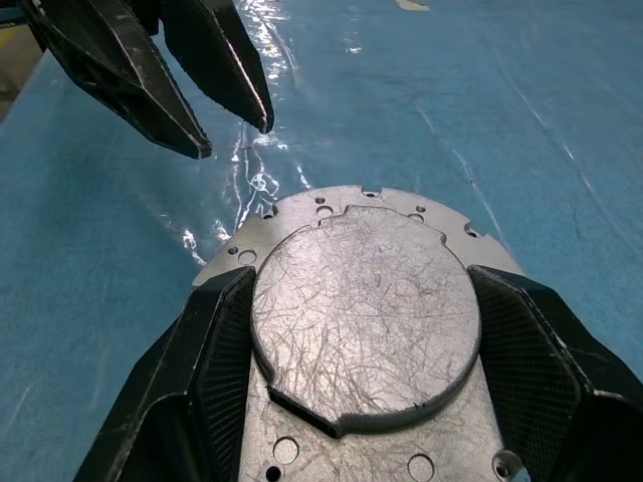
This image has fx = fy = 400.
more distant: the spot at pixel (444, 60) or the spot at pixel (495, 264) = spot at pixel (444, 60)
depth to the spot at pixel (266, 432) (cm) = 7.6
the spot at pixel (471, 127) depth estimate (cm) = 20.6
